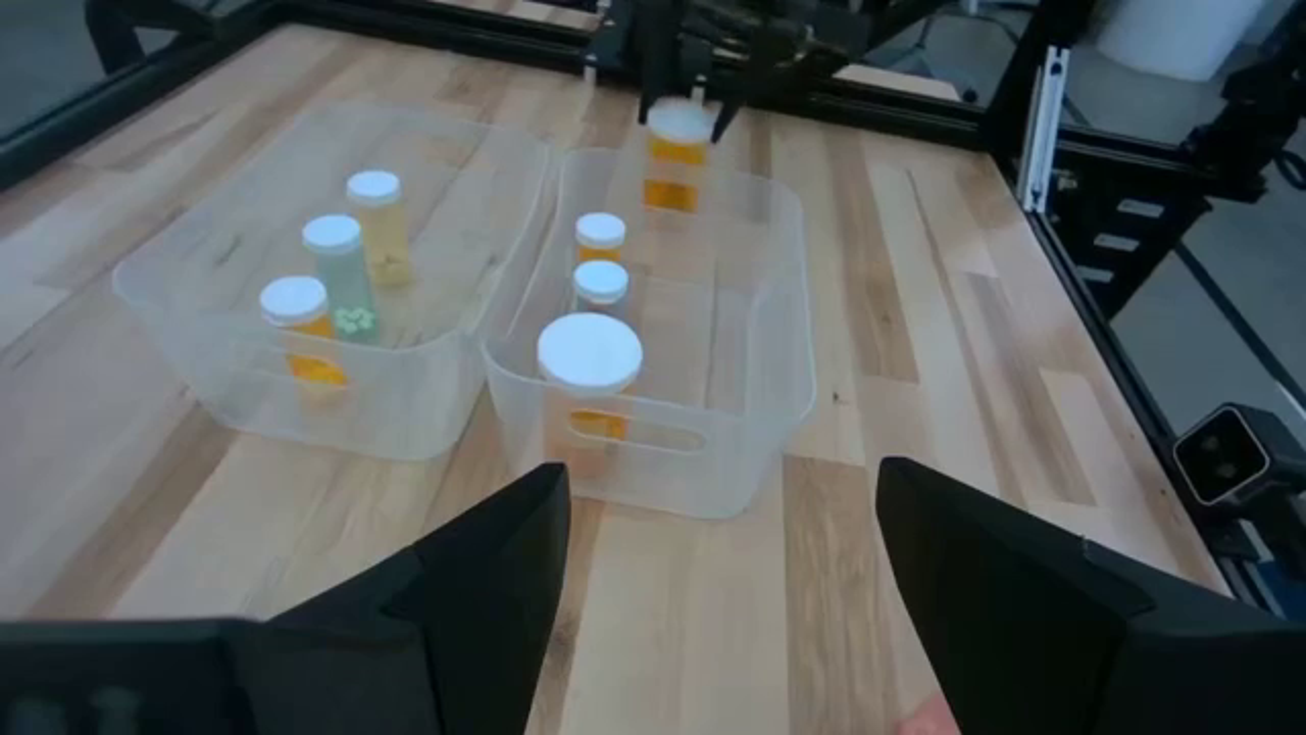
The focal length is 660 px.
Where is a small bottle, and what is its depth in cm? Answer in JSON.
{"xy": [374, 186], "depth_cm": 35.6}
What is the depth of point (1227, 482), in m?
0.343
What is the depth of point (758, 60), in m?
0.413
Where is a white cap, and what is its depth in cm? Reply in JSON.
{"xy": [586, 348], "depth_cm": 28.4}
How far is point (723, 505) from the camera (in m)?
0.308
